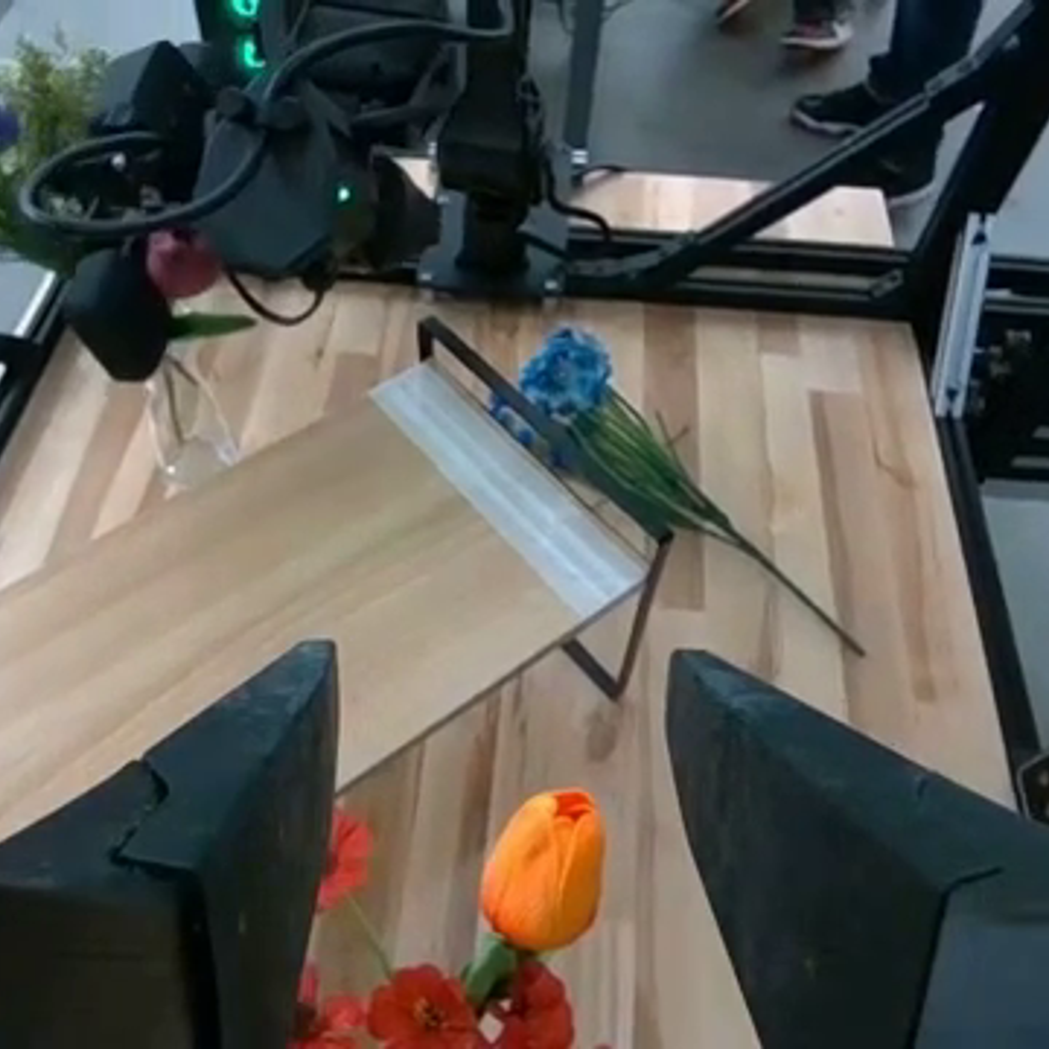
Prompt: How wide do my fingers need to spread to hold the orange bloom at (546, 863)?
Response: 3 cm

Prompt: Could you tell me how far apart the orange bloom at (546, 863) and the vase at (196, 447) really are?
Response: 55 cm

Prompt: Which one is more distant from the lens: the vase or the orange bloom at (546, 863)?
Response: The vase

